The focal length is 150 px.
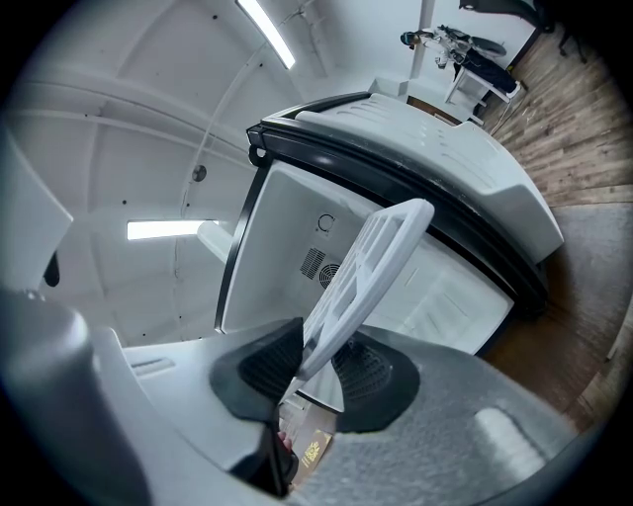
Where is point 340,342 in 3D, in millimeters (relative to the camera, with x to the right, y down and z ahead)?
(13, 51, 72)

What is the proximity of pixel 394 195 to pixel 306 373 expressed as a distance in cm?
16.1

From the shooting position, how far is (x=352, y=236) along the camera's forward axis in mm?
370

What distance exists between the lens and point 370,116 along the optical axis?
0.675 ft

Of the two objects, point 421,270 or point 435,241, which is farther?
point 421,270

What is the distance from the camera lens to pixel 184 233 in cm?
139.4

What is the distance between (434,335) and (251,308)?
0.435 m

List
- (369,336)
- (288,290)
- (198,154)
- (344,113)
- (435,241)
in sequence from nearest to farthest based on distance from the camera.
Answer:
(369,336) < (435,241) < (344,113) < (288,290) < (198,154)

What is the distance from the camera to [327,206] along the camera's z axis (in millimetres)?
369

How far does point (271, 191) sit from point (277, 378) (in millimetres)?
220

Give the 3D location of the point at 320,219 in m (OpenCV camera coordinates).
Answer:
(0.010, -0.072, 0.389)

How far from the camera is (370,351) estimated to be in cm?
6.3

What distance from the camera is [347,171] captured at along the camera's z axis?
13.5cm

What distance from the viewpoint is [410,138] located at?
0.570 ft

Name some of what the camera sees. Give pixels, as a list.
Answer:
- shelf (372, 258)

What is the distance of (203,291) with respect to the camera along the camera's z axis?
2.771m

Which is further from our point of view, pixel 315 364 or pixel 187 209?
pixel 187 209

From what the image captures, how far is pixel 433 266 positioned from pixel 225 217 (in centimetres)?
303.3
